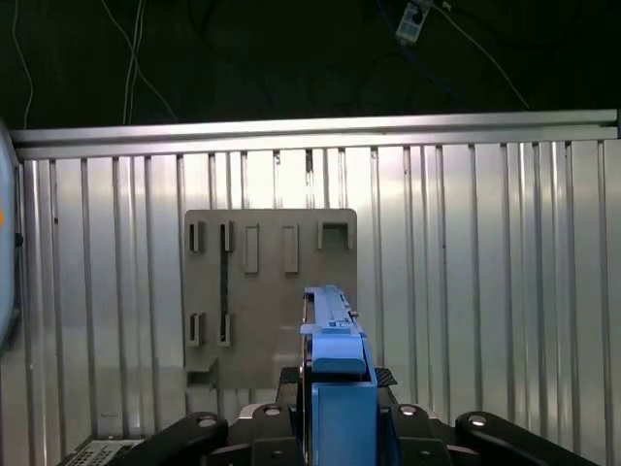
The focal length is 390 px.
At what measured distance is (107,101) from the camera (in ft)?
4.187

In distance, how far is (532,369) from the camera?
47.4 centimetres

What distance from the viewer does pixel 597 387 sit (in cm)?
47.3

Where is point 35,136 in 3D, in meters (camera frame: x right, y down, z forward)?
(-0.339, -0.125, 0.473)

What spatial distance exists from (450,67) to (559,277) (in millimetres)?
1016

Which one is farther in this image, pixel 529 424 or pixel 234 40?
pixel 234 40

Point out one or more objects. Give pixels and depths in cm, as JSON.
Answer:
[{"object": "fixture plate", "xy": [270, 291], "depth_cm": 46.7}, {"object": "disk", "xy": [335, 359], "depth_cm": 13.0}]

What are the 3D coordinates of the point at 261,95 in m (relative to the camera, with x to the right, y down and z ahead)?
(-0.154, -0.467, 1.268)

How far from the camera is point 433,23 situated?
4.178ft

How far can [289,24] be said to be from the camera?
1282mm

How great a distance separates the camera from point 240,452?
99 mm

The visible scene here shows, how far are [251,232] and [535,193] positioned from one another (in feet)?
1.157

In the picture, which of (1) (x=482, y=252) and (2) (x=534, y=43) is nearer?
(1) (x=482, y=252)

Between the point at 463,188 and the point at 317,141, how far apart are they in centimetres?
18.9

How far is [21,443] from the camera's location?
1.566 feet

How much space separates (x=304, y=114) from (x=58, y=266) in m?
0.949

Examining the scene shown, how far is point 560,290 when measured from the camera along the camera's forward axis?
473 mm
